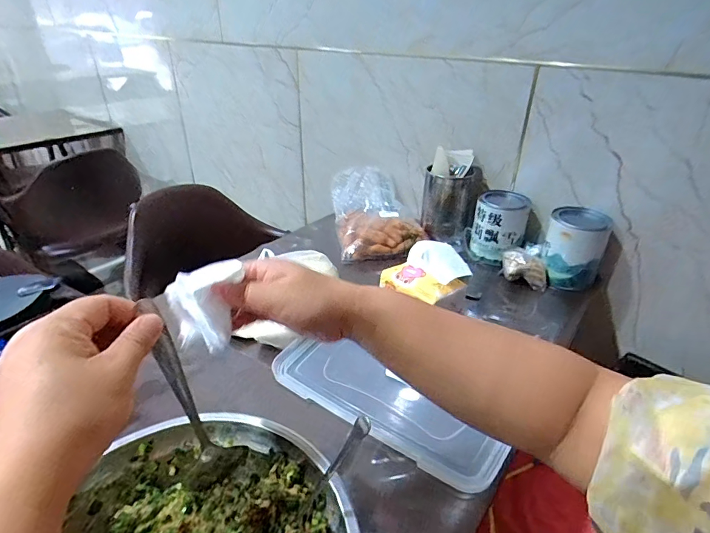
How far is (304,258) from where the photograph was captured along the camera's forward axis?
0.74m

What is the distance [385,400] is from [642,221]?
1.797 ft

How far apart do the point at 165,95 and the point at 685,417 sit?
1759 mm

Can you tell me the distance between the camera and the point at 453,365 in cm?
34.2

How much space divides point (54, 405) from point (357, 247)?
2.158 feet

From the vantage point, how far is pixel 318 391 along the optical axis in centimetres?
53.6

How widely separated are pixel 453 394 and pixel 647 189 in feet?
1.90

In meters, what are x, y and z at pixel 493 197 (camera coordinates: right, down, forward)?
(0.282, -0.140, 0.847)

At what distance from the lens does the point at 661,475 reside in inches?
10.13

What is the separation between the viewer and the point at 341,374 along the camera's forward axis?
1.846 ft

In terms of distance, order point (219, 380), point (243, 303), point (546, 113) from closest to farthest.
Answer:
1. point (243, 303)
2. point (219, 380)
3. point (546, 113)

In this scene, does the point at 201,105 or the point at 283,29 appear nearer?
the point at 283,29

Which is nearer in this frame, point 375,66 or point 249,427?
point 249,427

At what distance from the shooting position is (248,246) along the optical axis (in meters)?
1.11

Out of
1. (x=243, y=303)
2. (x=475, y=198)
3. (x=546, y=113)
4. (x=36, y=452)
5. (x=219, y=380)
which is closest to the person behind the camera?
(x=36, y=452)

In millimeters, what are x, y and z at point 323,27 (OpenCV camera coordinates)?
(-86, -658, 1146)

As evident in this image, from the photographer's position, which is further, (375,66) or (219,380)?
(375,66)

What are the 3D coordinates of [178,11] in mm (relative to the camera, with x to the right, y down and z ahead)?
(-558, -805, 1313)

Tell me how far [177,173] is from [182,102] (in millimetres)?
307

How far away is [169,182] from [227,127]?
0.54m

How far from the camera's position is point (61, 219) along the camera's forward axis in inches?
60.75

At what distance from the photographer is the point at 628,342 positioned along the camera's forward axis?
2.592 feet

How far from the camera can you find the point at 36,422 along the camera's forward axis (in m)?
0.19
